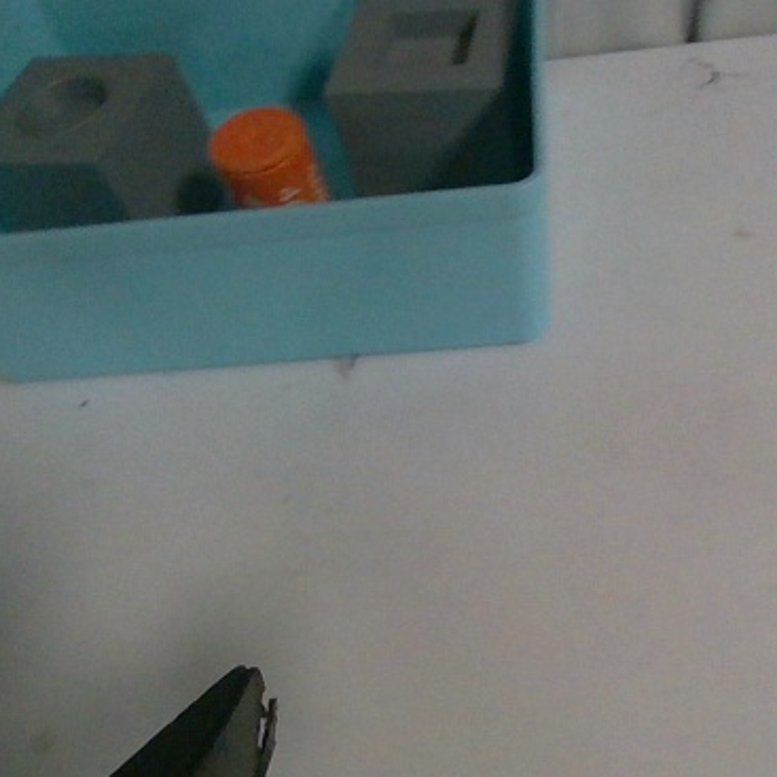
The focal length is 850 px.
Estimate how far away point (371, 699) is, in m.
0.33
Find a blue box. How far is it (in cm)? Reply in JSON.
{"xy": [424, 272], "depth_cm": 36.7}
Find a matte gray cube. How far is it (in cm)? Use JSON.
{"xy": [94, 136], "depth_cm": 40.5}
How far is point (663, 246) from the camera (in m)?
0.45
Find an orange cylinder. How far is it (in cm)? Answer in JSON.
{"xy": [259, 147], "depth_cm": 39.0}
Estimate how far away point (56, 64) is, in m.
0.44
